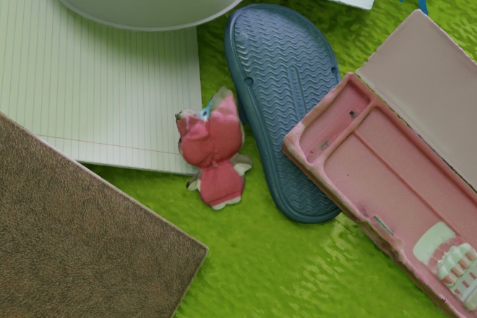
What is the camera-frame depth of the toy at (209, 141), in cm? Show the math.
Opposite edges: (212, 97), (239, 201)
Actual span across the view ≈ 9.6 cm
Span in pixels = sqrt((239 - 212)^2 + (201 - 97)^2) = 107 px
Focal length ≈ 660 px
Distance from the camera = focal length * actual span / span in pixels = 660 * 9.6 / 107 = 59.2 cm
